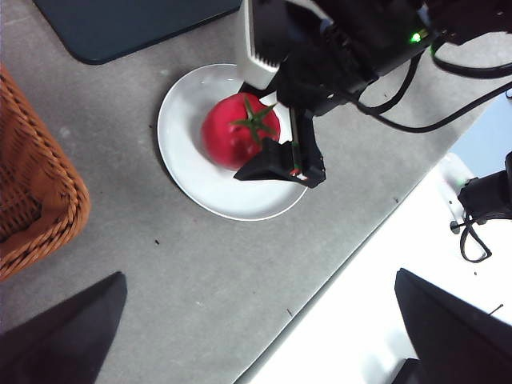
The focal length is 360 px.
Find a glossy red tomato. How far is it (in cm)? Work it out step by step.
Location: (236, 132)
Edges: (206, 151), (268, 106)
Span in the image = √((268 − 206)² + (151 − 106)²) = 77 px
Actual span ≈ 8.1 cm
Distance = focal length × actual span ÷ span in the image = 360 × 8.1 ÷ 77 = 37.9 cm
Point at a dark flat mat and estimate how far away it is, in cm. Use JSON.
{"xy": [135, 24], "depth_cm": 40.8}
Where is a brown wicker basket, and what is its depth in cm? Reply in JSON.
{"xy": [33, 184], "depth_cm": 31.1}
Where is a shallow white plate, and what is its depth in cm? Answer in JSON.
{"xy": [193, 176], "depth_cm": 38.8}
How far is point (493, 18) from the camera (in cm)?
21.3
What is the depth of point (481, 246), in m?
0.540
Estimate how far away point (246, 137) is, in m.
0.362
